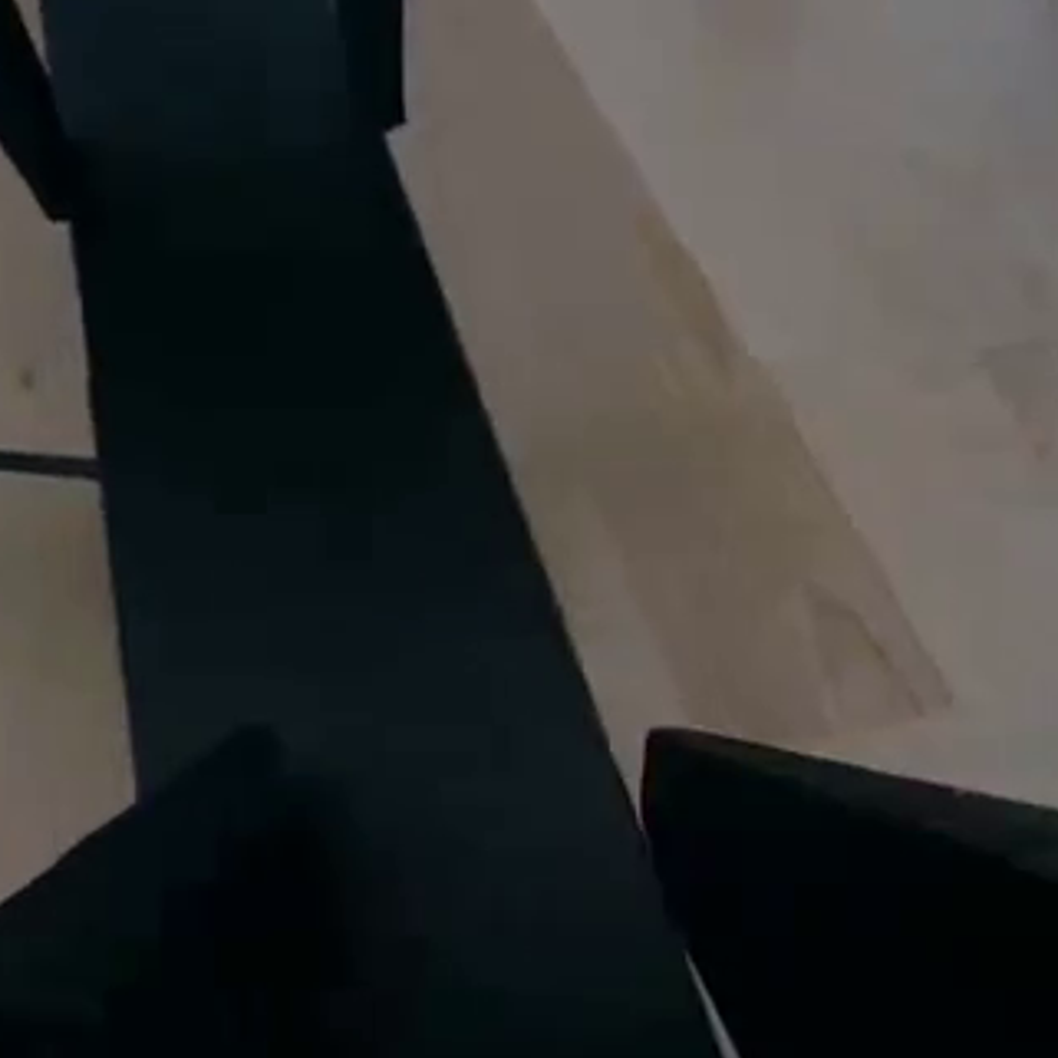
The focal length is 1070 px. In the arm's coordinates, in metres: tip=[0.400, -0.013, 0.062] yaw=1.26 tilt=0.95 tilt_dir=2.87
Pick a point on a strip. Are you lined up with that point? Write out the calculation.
Strip: pixel (304, 647)
Going straight down, the gripper lands at: (478, 774)
Error right in the image ≈ -0.018 m
Error up in the image ≈ 0.013 m
Image right, in the arm's axes = (cos(yaw), sin(yaw)) = (cos(1.26), sin(1.26)) = (0.306, 0.952)
Image up, in the arm's axes = (-sin(yaw), cos(yaw)) = (-0.952, 0.306)
Move = error right × image right + error up × image up = -0.018 × (0.306, 0.952) + 0.013 × (-0.952, 0.306) = (-0.018, -0.013) m
Target = tip + move = (0.400, -0.013) + (-0.018, -0.013) = (0.382, -0.026) m
Distance to move = √((-0.018)² + (-0.013)²) = 0.022 m
Lined up (within 0.02 m)? 0.022 ≥ 0.02, so no
